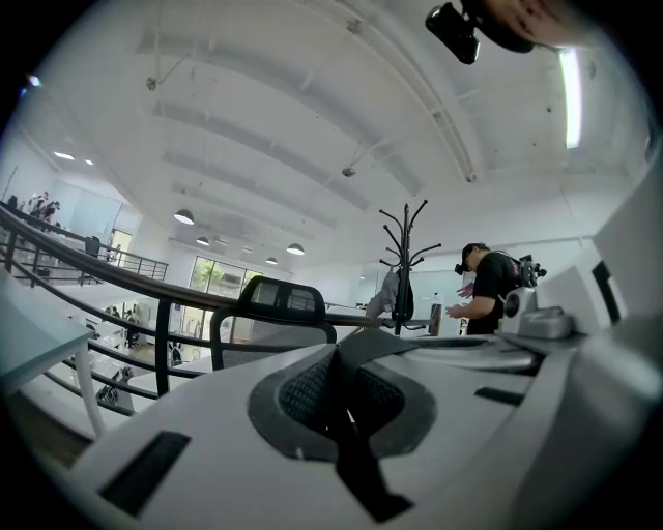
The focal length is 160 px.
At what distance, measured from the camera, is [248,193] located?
3630 mm

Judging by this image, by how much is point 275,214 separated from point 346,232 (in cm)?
223.4

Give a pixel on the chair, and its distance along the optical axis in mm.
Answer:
(275, 310), 598 mm

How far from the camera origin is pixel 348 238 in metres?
4.327

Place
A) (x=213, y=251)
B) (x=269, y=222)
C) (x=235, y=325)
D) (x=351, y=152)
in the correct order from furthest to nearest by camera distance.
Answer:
1. (x=213, y=251)
2. (x=269, y=222)
3. (x=351, y=152)
4. (x=235, y=325)

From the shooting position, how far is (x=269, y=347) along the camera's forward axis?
1.832 ft

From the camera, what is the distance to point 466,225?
6.741 ft

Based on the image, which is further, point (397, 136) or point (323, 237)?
point (323, 237)

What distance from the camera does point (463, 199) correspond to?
6.967ft

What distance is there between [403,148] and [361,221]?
2205mm

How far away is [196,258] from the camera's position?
17.014 feet

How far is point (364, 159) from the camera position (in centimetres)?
249.2

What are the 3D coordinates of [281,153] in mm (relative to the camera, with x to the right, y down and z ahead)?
(-1036, -2222, 2631)

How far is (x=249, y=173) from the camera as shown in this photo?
10.254 feet

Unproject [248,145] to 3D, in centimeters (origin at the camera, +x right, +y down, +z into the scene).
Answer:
(-165.7, -233.4, 236.6)

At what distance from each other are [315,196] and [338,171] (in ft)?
3.242

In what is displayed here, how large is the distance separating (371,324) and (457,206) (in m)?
2.612

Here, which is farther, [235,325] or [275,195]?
[275,195]
